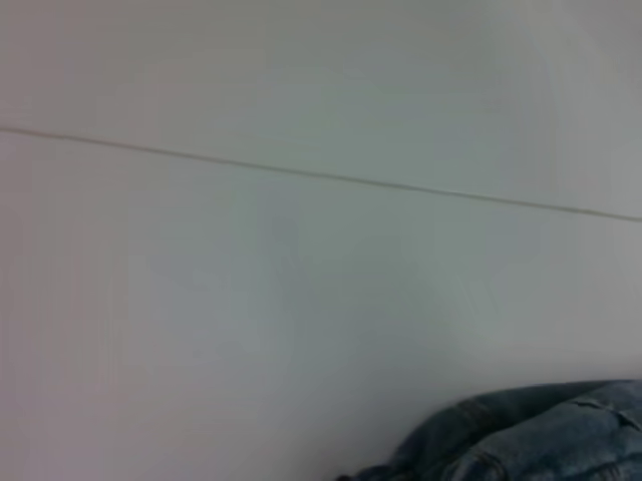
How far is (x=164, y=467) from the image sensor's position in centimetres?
21.5

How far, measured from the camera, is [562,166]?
454 mm

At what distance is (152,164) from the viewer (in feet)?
1.02

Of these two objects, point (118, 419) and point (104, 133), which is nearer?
point (118, 419)

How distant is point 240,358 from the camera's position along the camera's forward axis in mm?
254

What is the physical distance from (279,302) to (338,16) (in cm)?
29.7

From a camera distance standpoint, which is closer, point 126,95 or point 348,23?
point 126,95

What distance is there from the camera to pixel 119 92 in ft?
1.11

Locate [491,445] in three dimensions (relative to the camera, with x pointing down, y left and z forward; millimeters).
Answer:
(84, -74, 257)

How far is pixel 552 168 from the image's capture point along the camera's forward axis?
447 mm

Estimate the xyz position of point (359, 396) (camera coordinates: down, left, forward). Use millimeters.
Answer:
(65, -19, 261)

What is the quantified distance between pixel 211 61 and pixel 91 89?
84mm

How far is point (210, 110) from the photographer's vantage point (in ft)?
1.16

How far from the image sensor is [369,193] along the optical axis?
0.35 metres

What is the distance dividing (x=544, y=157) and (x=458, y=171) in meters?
0.09

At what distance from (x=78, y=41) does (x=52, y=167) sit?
0.11m

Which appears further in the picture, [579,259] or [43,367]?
[579,259]

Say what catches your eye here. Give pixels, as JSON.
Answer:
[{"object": "denim", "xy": [542, 436]}]
